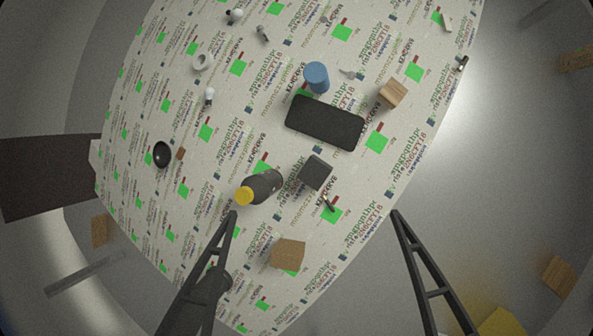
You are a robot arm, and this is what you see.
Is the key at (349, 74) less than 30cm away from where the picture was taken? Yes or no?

no

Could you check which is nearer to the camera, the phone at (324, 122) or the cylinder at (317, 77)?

the cylinder

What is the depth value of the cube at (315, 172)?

39.8cm

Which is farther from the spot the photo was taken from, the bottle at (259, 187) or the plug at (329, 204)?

the plug

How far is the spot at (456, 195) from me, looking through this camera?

110.1cm

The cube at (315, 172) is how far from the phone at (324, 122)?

10.9cm

